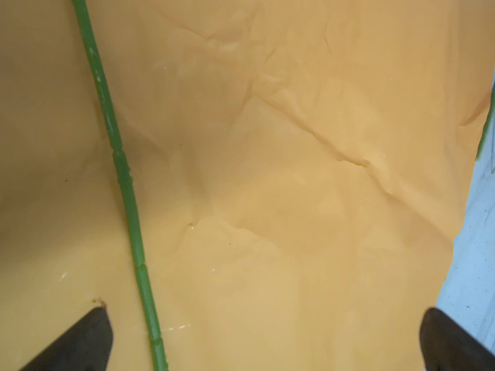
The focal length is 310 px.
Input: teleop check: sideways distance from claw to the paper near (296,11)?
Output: 2.0 centimetres to the right.
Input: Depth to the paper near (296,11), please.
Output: 19.3 centimetres.
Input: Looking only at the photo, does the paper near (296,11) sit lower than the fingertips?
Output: No.
